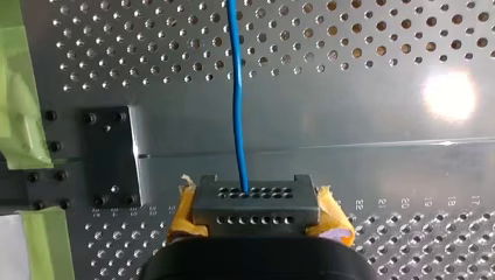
Prompt: One statement says the metal bracket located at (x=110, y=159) is right of the image centre; another says it is left. Which should be accepted, the first or the second?
Response: the second

Prompt: If you were aiming the camera, would you swing it right or left to put the metal bracket dead centre?
Response: left

